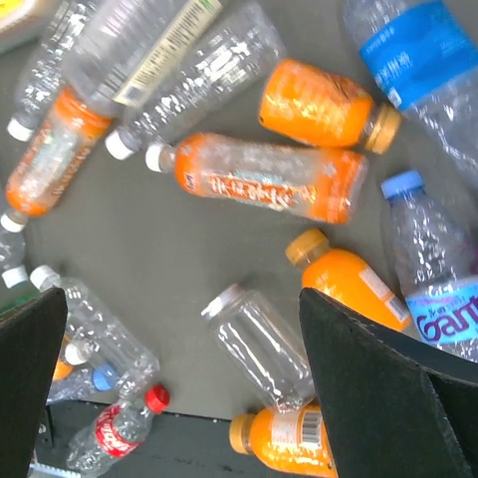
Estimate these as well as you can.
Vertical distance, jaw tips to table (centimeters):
27.8
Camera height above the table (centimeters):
40.7
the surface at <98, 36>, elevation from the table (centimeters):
7.4
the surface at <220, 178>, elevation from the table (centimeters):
5.6
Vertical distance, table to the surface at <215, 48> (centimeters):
4.9
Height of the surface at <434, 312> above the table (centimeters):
6.2
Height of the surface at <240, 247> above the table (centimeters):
0.0
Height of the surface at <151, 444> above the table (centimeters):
0.0
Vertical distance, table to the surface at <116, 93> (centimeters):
6.4
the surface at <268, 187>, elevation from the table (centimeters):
5.7
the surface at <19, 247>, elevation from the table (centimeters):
2.2
